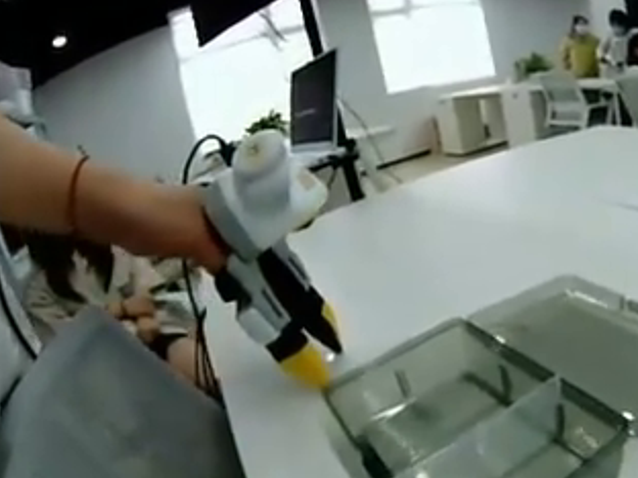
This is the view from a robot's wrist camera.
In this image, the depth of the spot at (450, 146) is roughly 4.939 meters.
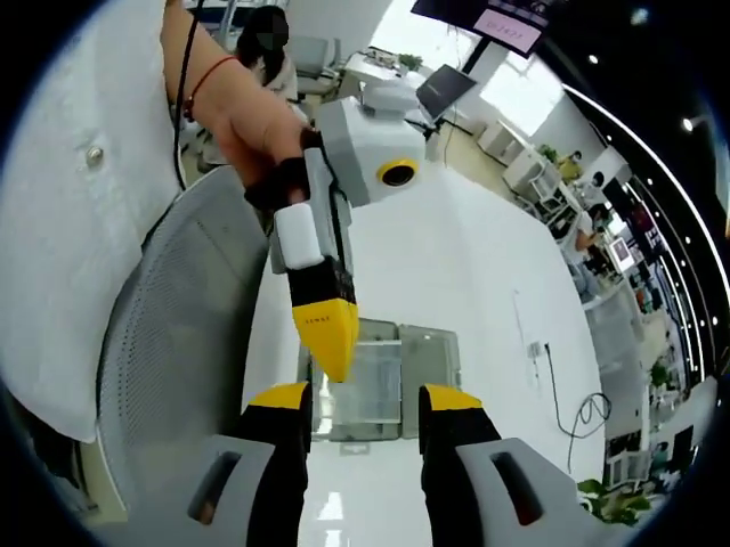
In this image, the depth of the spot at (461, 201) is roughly 0.693 meters.
